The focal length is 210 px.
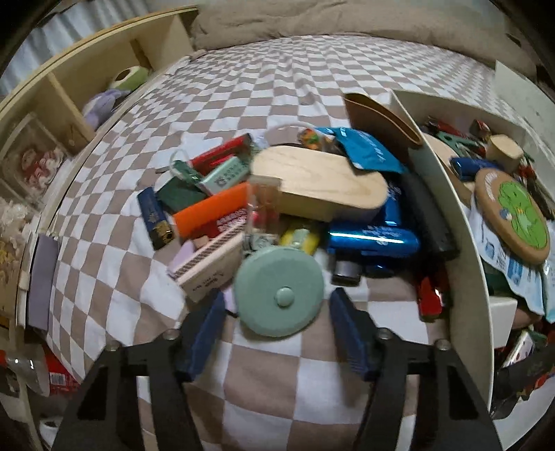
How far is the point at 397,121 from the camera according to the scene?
0.432 ft

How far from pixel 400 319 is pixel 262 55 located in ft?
2.196

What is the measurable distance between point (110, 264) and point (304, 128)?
247mm

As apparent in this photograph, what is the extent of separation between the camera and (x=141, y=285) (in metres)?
0.140

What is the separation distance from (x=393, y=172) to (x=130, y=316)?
233mm

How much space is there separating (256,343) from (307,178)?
102mm

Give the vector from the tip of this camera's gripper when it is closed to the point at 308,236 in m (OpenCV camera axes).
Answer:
(0.022, -0.036, 0.005)

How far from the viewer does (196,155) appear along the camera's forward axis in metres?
0.210

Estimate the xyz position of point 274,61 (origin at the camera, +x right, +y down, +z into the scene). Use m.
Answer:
(-0.002, -0.432, 0.391)

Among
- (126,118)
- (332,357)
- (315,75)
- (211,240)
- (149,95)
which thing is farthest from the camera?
(149,95)

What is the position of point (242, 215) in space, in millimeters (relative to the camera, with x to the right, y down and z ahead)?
(-22, -15, 144)

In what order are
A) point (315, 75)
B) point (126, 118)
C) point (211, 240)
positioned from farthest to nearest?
1. point (126, 118)
2. point (315, 75)
3. point (211, 240)

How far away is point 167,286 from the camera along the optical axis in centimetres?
13.7

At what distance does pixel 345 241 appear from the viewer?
0.122m

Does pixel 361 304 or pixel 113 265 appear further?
pixel 113 265

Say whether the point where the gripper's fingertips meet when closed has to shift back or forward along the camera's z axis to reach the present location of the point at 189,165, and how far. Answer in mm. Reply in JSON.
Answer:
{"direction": "forward", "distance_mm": 53}

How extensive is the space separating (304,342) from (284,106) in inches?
11.35

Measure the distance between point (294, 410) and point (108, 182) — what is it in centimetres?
34.3

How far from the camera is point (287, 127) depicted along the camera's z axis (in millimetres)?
223

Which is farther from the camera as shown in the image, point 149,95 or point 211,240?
point 149,95

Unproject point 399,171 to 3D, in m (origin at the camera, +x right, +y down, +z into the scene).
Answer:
(0.095, -0.051, 0.137)

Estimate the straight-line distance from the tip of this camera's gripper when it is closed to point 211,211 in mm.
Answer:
71

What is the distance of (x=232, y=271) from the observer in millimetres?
123

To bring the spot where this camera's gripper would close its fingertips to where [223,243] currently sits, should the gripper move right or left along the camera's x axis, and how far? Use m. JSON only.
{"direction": "left", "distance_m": 0.030}

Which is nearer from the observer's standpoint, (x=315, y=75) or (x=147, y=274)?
(x=147, y=274)

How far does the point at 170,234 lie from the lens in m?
0.157

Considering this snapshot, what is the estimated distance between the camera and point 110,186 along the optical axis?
22.7 cm
